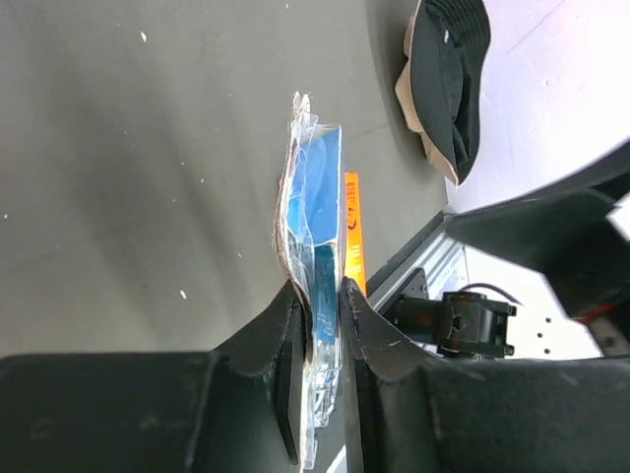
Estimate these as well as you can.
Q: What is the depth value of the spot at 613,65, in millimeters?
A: 547 mm
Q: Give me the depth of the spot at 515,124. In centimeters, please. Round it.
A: 65 cm
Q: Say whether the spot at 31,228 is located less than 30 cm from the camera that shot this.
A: yes
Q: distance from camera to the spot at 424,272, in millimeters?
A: 627 mm
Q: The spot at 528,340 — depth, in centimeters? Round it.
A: 44 cm
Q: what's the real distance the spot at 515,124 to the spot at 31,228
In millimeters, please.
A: 680 mm
